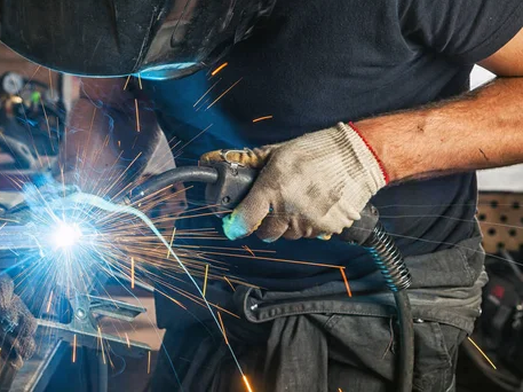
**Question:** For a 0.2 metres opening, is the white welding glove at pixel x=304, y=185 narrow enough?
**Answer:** yep

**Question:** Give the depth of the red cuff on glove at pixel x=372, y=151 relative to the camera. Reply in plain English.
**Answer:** Estimated at 1.29 metres.

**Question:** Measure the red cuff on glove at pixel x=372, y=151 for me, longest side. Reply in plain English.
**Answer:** Somewhere around 0.08 metres.

